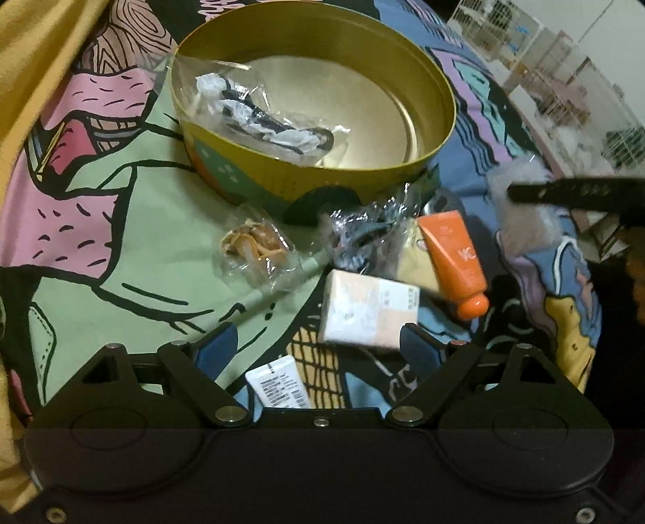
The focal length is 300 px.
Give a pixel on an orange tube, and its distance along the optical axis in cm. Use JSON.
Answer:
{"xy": [454, 258], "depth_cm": 23.2}

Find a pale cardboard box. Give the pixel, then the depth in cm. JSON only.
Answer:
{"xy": [369, 315], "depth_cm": 21.7}

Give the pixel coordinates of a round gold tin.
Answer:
[440, 133]

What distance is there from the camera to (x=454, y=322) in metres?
0.252

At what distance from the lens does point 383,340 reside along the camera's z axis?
0.695 feet

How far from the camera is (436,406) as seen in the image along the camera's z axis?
6.1 centimetres

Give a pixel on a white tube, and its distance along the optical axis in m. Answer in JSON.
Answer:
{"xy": [278, 387], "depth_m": 0.203}

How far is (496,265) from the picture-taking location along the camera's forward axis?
28.8 cm

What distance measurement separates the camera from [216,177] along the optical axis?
0.235m

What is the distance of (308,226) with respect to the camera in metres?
0.262

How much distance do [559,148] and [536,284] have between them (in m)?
1.365

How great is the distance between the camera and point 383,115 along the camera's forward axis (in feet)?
1.089

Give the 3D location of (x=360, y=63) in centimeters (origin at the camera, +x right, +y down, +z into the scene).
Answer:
(5.3, -25.5, 34.7)

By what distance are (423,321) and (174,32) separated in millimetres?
494

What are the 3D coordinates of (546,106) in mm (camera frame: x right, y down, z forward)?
(1165, -761, 1094)

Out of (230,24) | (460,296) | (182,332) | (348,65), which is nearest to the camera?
(182,332)

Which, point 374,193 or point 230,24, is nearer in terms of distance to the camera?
point 374,193

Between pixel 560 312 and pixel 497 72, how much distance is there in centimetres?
171.7

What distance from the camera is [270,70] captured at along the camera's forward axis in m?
0.322

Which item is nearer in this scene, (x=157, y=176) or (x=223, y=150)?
(x=223, y=150)

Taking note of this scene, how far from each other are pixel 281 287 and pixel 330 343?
0.055 meters

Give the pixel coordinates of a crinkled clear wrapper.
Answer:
[363,234]
